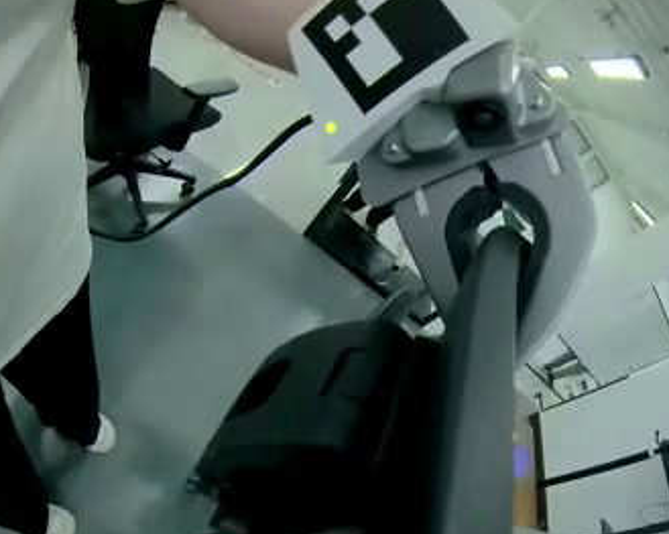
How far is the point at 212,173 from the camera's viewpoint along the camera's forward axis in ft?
5.826

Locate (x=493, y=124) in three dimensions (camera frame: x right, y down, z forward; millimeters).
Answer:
(64, -67, 126)

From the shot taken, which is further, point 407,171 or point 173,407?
point 173,407

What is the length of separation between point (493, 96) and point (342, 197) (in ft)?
5.434

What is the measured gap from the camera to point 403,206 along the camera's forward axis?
171 millimetres

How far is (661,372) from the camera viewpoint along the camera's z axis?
1.173 metres

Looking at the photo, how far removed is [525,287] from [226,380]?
1.218 m

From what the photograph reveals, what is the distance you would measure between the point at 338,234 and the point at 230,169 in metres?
0.964

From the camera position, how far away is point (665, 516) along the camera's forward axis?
20.51 inches

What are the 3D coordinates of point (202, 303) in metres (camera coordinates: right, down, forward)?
(-0.538, 0.127, 1.284)

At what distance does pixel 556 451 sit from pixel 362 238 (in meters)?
2.046

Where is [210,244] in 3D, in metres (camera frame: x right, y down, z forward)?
(-0.560, -0.114, 1.474)

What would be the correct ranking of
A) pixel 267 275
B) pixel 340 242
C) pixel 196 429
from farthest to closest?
pixel 340 242 > pixel 267 275 > pixel 196 429

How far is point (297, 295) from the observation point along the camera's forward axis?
1550 mm

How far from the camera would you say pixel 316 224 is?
1.832 m

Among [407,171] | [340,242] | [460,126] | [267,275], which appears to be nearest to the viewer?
[460,126]

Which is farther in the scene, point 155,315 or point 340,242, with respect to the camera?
point 340,242

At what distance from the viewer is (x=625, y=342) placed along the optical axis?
183.6 cm

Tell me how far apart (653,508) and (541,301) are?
5.742 ft

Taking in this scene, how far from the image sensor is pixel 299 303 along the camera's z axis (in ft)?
5.020

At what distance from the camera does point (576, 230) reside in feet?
0.362

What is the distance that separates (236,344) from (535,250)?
4.170ft

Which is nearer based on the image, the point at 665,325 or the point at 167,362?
the point at 167,362
